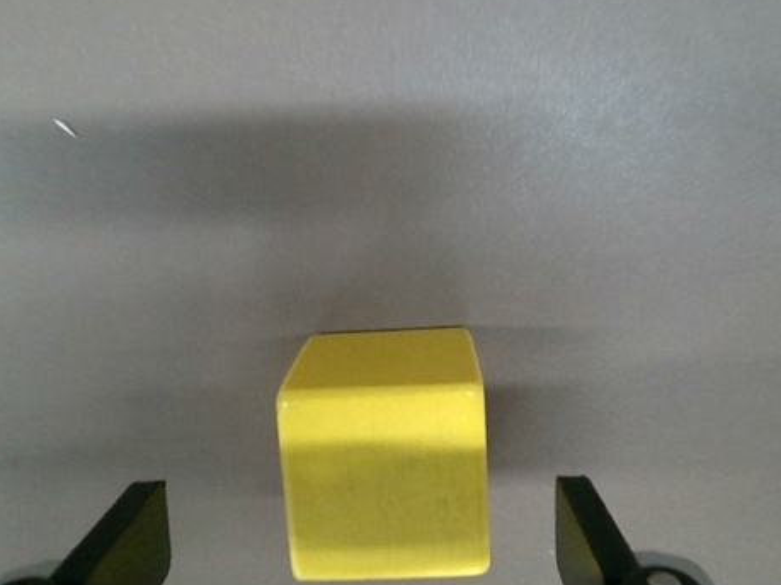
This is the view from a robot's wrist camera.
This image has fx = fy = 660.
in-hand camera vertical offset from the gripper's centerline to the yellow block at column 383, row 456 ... up by 11 millimetres
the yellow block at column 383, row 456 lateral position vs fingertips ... right by 6 millimetres
